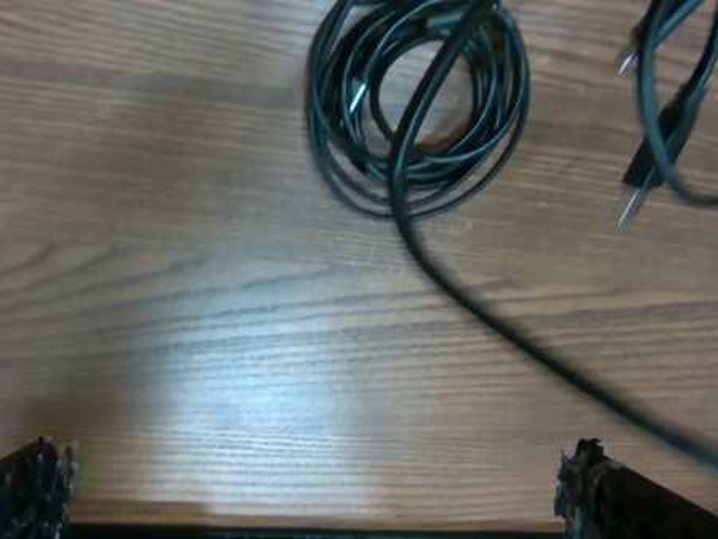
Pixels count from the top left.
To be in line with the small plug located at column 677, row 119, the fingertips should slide 193 mm right.
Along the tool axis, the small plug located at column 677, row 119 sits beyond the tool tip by 220 mm.
